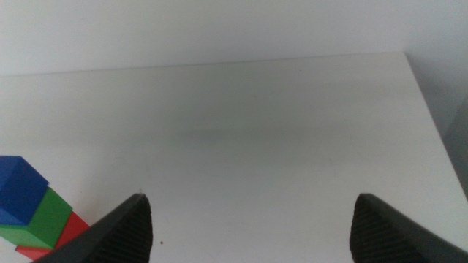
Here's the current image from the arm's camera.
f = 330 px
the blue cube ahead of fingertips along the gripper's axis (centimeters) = 19.0
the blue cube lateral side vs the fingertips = left
